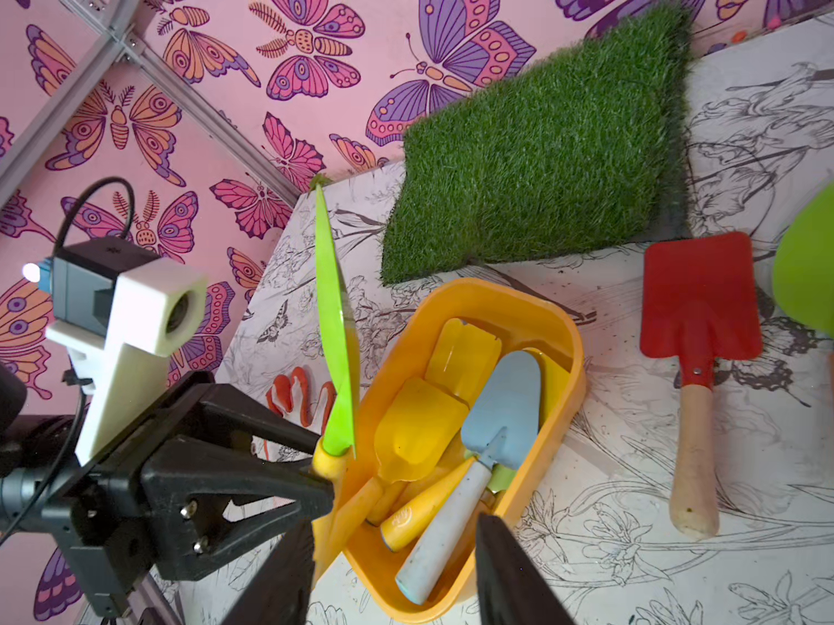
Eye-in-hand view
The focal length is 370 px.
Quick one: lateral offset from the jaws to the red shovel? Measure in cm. right: 22.1 cm
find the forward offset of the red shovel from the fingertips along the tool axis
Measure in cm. 18.7 cm
